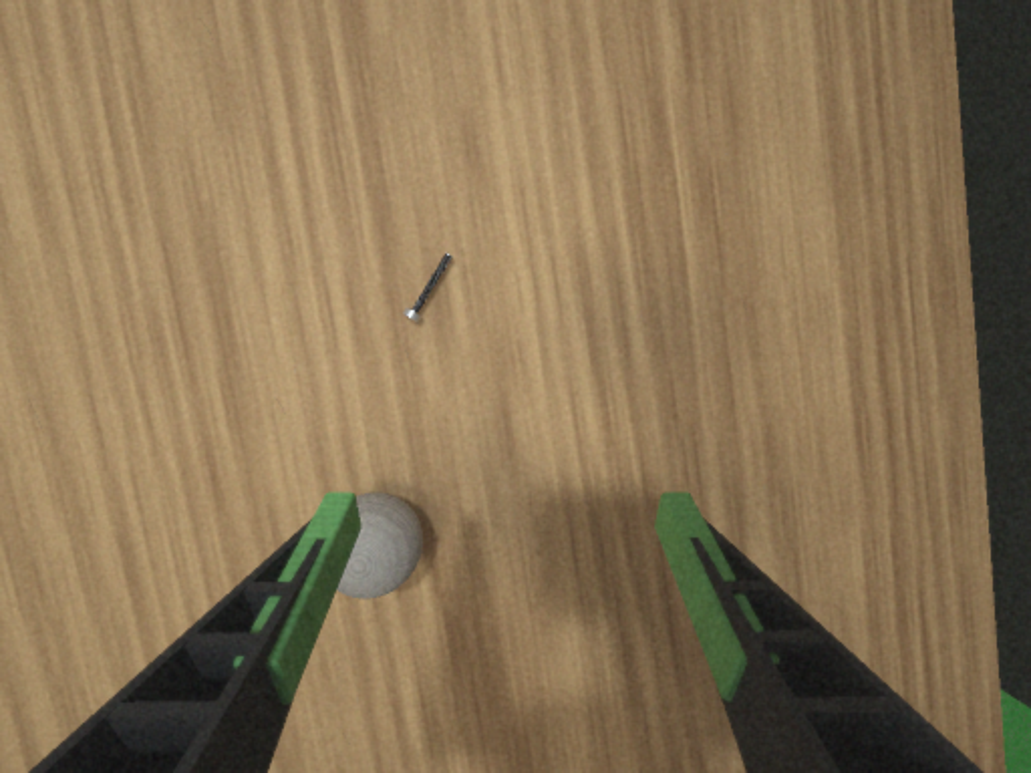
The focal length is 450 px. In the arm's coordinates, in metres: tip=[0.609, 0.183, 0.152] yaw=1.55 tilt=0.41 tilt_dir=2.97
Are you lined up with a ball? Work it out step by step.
Ball: pixel (383, 546)
Spot straight below the gripper: (493, 424)
Error right in the picture: about -0.041 m
Error up in the picture: about -0.038 m
Picture right, in the arm's axes = (cos(yaw), sin(yaw)) = (cos(1.55), sin(1.55)) = (0.021, 1.000)
Picture up, in the arm's axes = (-sin(yaw), cos(yaw)) = (-1.000, 0.021)
Move = error right * picture right + error up * picture up = -0.041 * (0.021, 1.000) + (-0.038) * (-1.000, 0.021) = (0.037, -0.042) m
Target = tip + move = (0.609, 0.183) + (0.037, -0.042) = (0.646, 0.141) m
Length of the move = sqrt(0.037^2 + (-0.042)^2) = 0.056 m
Lined up (within 0.02 m)? 0.056 >= 0.02, so no
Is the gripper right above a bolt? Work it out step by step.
Bolt: pixel (427, 288)
Spot straight below the gripper: (493, 424)
Error right in the picture: about -0.028 m
Error up in the picture: about 0.058 m
Picture right, in the arm's axes = (cos(yaw), sin(yaw)) = (cos(1.55), sin(1.55)) = (0.021, 1.000)
Picture up, in the arm's axes = (-sin(yaw), cos(yaw)) = (-1.000, 0.021)
Move = error right * picture right + error up * picture up = -0.028 * (0.021, 1.000) + 0.058 * (-1.000, 0.021) = (-0.059, -0.027) m
Target = tip + move = (0.609, 0.183) + (-0.059, -0.027) = (0.550, 0.156) m
Length of the move = sqrt((-0.059)^2 + (-0.027)^2) = 0.065 m
Lined up (within 0.02 m)? 0.065 >= 0.02, so no
